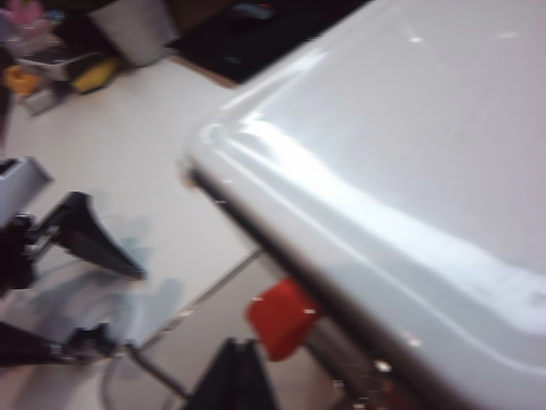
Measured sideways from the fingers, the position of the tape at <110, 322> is 12.5 cm to the left.
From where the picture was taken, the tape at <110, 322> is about 30.5 cm away.
